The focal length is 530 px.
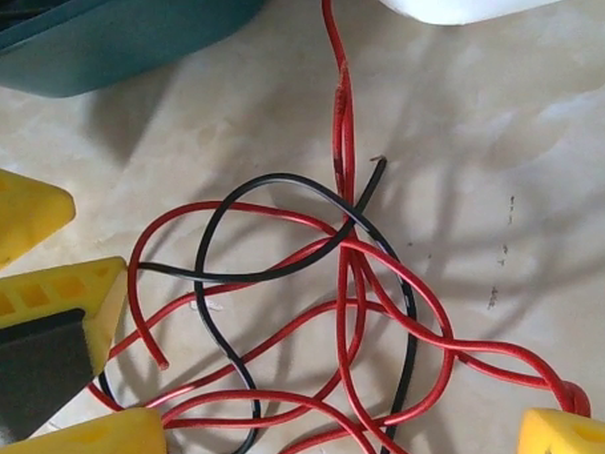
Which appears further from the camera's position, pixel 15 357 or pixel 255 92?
pixel 255 92

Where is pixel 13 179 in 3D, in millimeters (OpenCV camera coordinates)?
(-111, -18, 210)

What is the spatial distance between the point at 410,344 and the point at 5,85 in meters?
0.179

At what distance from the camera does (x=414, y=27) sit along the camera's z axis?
188 mm

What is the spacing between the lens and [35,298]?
167 millimetres

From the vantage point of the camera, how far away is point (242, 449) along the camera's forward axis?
0.653 ft

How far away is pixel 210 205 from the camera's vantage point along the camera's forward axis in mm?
212

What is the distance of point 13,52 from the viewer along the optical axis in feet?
0.568

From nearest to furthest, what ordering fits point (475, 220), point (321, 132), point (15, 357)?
point (15, 357), point (475, 220), point (321, 132)

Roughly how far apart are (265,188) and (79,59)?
0.080m

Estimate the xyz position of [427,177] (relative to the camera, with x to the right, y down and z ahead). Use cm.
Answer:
(4.4, -1.7, 18.2)

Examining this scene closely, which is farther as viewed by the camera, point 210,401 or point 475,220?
point 210,401

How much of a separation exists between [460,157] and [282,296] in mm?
83

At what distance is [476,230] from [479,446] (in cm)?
7.2

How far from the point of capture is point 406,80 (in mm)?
188

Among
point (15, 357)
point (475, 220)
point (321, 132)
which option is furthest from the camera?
point (321, 132)

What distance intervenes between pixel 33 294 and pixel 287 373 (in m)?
0.090

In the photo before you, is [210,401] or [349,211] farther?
[210,401]

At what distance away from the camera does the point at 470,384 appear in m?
0.172

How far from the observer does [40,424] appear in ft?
0.583

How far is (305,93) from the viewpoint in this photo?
202 millimetres

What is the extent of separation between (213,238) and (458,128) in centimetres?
10.3

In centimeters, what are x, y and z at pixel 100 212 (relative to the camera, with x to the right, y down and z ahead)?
(-8.8, -0.6, 23.4)
